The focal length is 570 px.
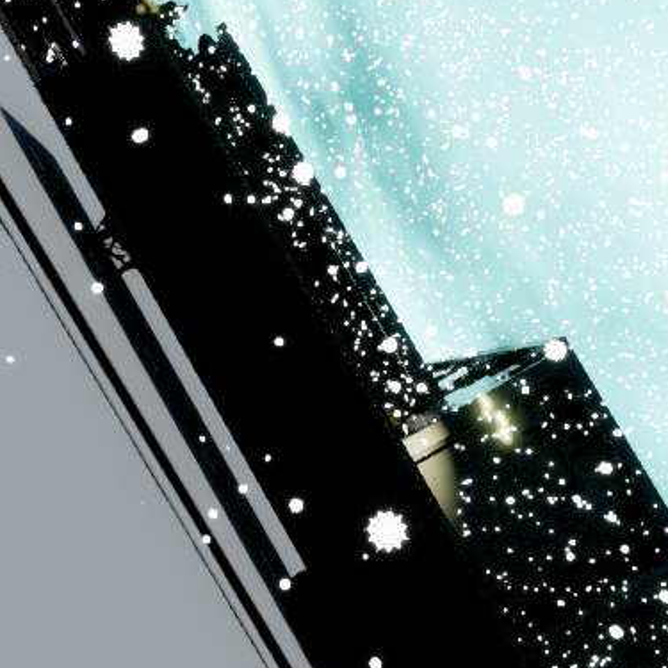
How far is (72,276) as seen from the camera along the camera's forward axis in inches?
389

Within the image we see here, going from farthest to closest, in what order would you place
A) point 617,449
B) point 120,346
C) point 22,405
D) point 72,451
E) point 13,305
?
point 617,449 → point 120,346 → point 13,305 → point 72,451 → point 22,405

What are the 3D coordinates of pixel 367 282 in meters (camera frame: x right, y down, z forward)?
(2.18, -3.49, 41.05)

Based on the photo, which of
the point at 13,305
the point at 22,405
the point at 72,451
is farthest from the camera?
the point at 13,305

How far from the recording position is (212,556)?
925 centimetres

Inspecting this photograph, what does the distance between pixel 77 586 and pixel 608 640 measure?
111 feet

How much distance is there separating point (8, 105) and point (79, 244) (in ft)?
12.8

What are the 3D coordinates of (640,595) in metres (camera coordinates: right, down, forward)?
(15.24, 13.28, 29.26)

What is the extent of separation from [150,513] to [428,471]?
81.9ft

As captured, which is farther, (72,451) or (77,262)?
(77,262)

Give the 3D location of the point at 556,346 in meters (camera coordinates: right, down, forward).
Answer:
(1.49, 0.10, 4.03)

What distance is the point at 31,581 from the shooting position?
14.9 feet

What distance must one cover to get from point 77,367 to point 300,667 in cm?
657

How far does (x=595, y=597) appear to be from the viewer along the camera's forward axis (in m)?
29.6

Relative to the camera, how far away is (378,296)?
41.0 meters

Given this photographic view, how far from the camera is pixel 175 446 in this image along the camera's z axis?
399 inches

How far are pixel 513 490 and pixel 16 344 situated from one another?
95.8ft

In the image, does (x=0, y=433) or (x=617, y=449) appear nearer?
(x=0, y=433)

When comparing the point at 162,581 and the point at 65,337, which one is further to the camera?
the point at 65,337

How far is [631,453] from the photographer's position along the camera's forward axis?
30.8 m

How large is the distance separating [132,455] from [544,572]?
28.8 m

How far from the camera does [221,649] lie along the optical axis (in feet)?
25.0

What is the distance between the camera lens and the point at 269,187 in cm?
4199
